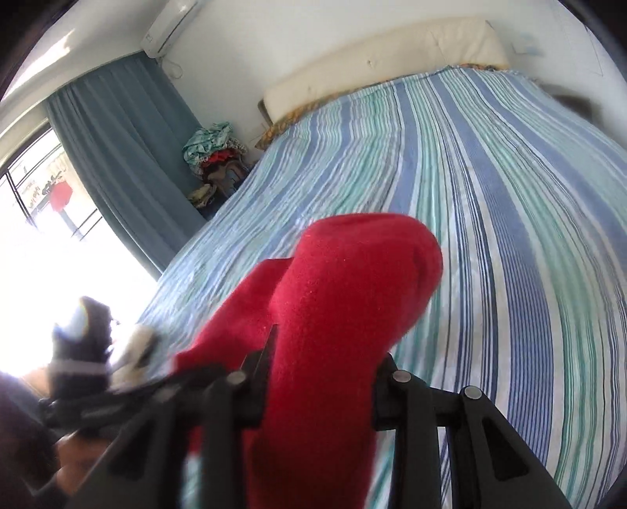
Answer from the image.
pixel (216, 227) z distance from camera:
1.0m
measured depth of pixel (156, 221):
1.5m
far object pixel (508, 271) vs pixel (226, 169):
pixel (226, 169)
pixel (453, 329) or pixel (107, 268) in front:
pixel (453, 329)
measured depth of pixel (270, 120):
1.6m
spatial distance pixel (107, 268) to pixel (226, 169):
1.4m
